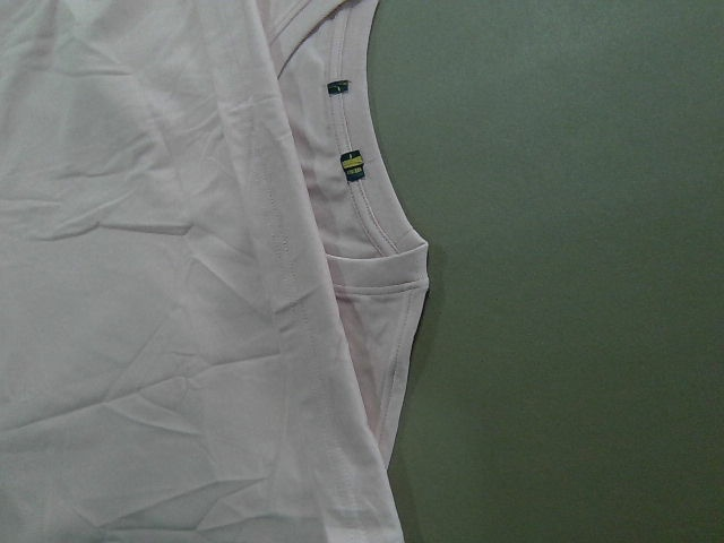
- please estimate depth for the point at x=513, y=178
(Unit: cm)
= 27.8
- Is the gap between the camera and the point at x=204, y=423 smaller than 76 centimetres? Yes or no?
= Yes
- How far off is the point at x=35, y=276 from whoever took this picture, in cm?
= 36.1
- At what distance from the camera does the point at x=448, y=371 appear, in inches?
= 10.9
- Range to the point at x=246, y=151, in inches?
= 12.7
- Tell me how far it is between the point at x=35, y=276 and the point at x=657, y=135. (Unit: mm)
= 394
